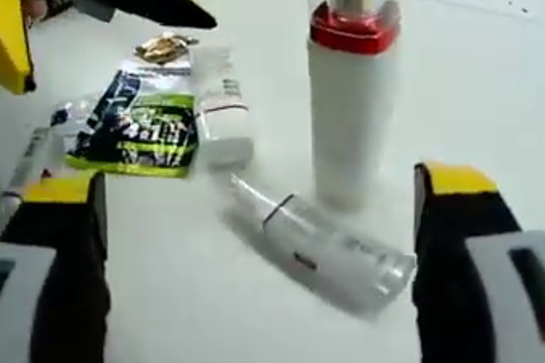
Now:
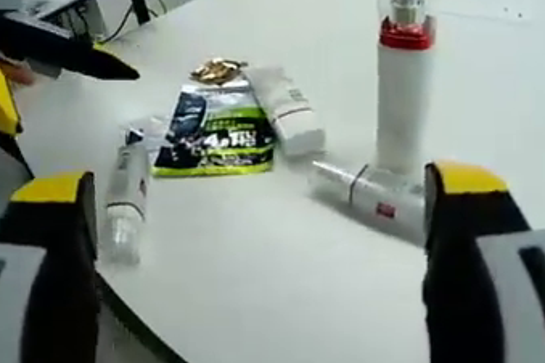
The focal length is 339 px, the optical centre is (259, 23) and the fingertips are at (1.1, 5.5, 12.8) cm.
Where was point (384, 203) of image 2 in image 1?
[301, 253]
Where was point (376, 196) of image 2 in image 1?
[294, 241]
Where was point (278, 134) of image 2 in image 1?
[200, 133]
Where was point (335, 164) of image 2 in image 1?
[257, 185]
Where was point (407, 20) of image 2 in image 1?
[354, 6]
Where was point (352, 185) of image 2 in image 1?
[269, 218]
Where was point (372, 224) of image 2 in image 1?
[287, 269]
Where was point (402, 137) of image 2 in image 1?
[346, 163]
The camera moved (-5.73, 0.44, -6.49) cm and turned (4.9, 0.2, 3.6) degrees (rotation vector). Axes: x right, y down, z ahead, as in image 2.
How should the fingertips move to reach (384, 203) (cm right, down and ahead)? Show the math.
Match in image 1: (301, 253)
Lens distortion: large, but it mostly cancels out here
Without the rotation = (301, 253) rotated by (-4.9, -0.2, -3.6) degrees = (319, 295)
Disparity in y = 295 − 203 = 92 px
Pixels from centre = 295 − 23 = 272 px
Depth = (focal length × move down − pixels from centre × move ahead) ÷ disparity = (339 × 0.44 − 272 × (-6.49)) ÷ 92 = (149.16 − (-1765.28)) ÷ 92 = 1914.44 ÷ 92 = 20.8 cm
Right of the camera ≈ 9.1 cm
Down from the camera ≈ 13.1 cm
Offset = (right, down, depth) − fingertips = (9.1, 13.1, 20.8) − (1.1, 5.5, 12.8) = (8.0, 7.6, 8.0) cm
Is that point where the fingertips would close? no
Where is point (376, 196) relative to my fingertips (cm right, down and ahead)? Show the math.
Match in image 1: (294, 241)
Lens distortion: large, but it mostly cancels out here
Without the rotation = (294, 241) rotated by (-4.9, -0.2, -3.6) degrees = (310, 282)
Disparity in y = 282 − 196 = 86 px
Pixels from centre = 282 − 23 = 259 px
Depth = (focal length × move down − pixels from centre × move ahead) ÷ disparity = (339 × 0.44 − 259 × (-6.49)) ÷ 86 = (149.16 − (-1680.91)) ÷ 86 = 1830.07 ÷ 86 = 21.3 cm
Right of the camera ≈ 8.6 cm
Down from the camera ≈ 12.7 cm
Offset = (right, down, depth) − fingertips = (8.6, 12.7, 21.3) − (1.1, 5.5, 12.8) = (7.5, 7.2, 8.5) cm
Is that point where the fingertips would close? no
